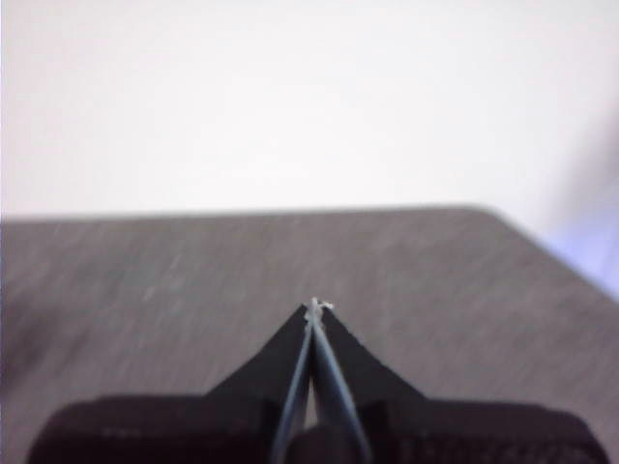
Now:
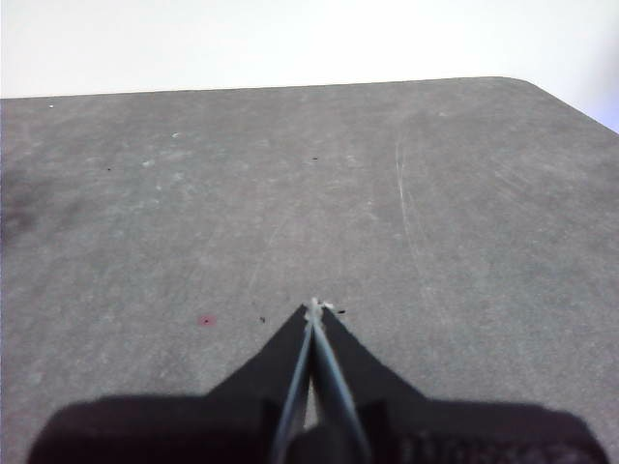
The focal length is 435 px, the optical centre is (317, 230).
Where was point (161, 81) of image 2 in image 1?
[164, 201]
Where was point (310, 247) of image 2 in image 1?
hidden
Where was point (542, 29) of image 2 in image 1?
[505, 170]
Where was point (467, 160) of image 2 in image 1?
[442, 294]
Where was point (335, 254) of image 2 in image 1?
hidden
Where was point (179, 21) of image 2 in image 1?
[187, 153]
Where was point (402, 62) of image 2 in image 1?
[384, 192]
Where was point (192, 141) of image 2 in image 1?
[192, 265]
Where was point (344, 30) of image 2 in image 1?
[333, 165]
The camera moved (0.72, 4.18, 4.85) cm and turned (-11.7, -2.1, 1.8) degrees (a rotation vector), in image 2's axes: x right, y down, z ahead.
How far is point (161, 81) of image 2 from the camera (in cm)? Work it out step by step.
In image 1: (164, 201)
Lens distortion: small
Without the rotation = (164, 201) rotated by (11.7, 2.1, -1.8) degrees = (175, 115)
Disparity in y = 115 − 81 = 34 px
Pixels from centre = 115 − 230 = -115 px
Depth = (focal length × move down − pixels from centre × move ahead) / disparity = (435 × 4.18 − (-115) × 4.85) / 34 = (1818.3 − (-557.75)) / 34 = 2376.05 / 34 = 69.9 cm
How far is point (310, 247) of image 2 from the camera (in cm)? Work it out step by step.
In image 1: hidden, so can't triangulate
Depth by eye ≈ 35.4 cm
